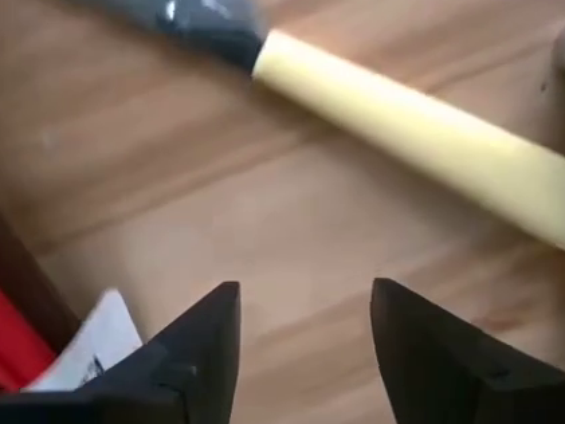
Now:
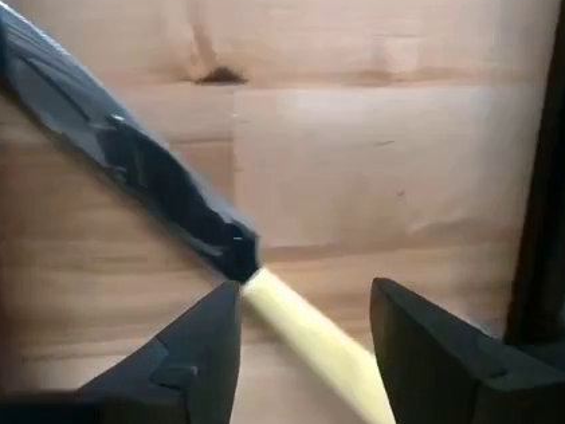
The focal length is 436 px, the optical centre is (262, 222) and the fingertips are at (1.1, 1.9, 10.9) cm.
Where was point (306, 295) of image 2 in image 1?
[351, 56]
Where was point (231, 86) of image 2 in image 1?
out of view
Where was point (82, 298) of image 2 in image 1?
[76, 153]
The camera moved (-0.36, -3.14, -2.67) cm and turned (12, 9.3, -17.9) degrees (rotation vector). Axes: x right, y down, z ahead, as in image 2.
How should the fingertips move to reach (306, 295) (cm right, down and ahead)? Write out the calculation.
Same point in image 1: (351, 56)
Lens distortion: small
Corrected for the turn = (351, 56) rotated by (-12, -9.3, 17.9) degrees = (307, 177)
Disparity in y = 177 − 295 = -118 px
Pixels from centre = 177 − 222 = -45 px
Depth = (focal length × move down − pixels from centre × move ahead) ÷ disparity = (436 × (-3.14) − (-45) × (-2.67)) ÷ (-118) = (-1369.04 − 120.15) ÷ (-118) = -1489.19 ÷ (-118) = 12.6 cm
Right of the camera = (x − centre x) × depth ÷ focal length = (306 − 262) × 12.6 ÷ 436 = 1.3 cm
Down from the camera = (y − centre y) × depth ÷ focal length = (295 − 222) × 12.6 ÷ 436 = 2.1 cm
From the fingertips = (right, down, depth) − fingertips = (1.3, 2.1, 12.6) − (1.1, 1.9, 10.9) = (0.2, 0.2, 1.7) cm
If I closed now, would that point be between the fingertips? maybe
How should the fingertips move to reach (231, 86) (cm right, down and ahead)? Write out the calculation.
Same point in image 1: out of view, so can't triangulate
Depth by eye ≈ 10.7 cm
Right of the camera = (x − centre x) × depth ÷ focal length = (231 − 262) × 10.7 ÷ 436 = -0.8 cm
Down from the camera = (y − centre y) × depth ÷ focal length = (86 − 222) × 10.7 ÷ 436 = -3.3 cm
From the fingertips = (right, down, depth) − fingertips = (-0.8, -3.3, 10.7) − (1.1, 1.9, 10.9) = (-1.9, -5.2, -0.2) cm
If I closed now, would that point be between the fingertips? no
